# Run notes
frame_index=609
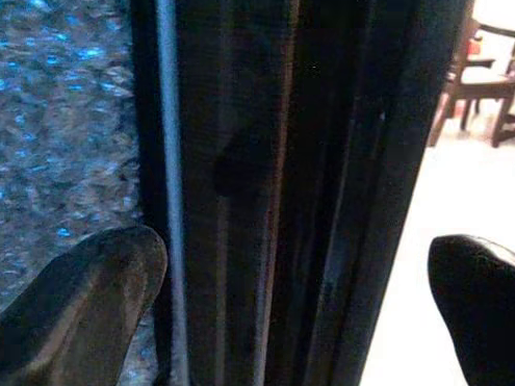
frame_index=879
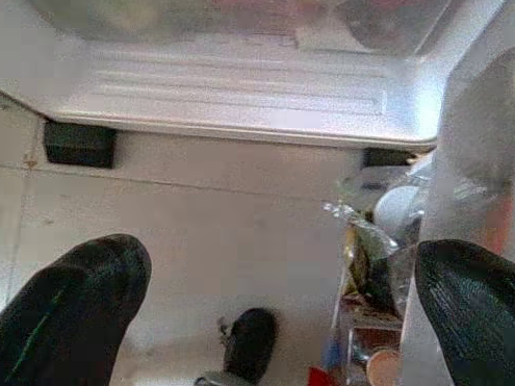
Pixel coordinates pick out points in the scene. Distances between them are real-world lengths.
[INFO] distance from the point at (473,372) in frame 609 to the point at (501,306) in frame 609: 0.6 inches
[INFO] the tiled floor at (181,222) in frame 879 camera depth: 28.3 inches
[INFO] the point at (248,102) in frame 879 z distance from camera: 24.9 inches
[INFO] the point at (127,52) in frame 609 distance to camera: 3.8 inches
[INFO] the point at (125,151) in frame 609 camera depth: 4.2 inches
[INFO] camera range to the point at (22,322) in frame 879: 2.5 inches
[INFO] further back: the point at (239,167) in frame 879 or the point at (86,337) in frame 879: the point at (239,167) in frame 879
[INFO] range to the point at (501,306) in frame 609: 3.0 inches
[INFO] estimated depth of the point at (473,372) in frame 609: 3.2 inches
